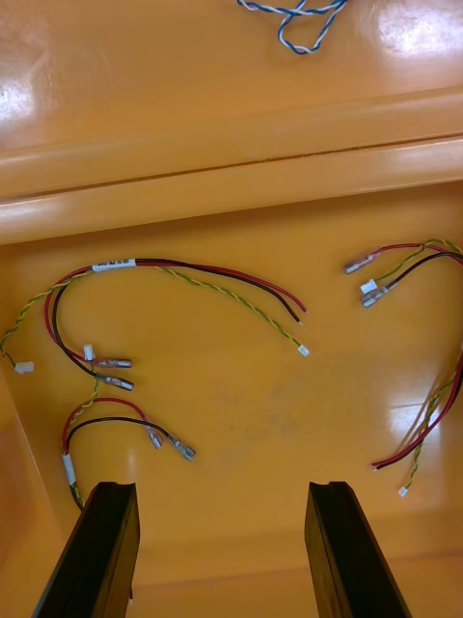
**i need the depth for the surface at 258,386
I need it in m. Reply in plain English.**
0.233 m or so.

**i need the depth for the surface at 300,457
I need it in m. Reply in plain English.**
0.251 m or so.

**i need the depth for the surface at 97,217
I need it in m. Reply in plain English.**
0.137 m or so.

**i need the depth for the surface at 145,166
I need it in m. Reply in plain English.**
0.133 m or so.

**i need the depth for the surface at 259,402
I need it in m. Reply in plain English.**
0.237 m or so.

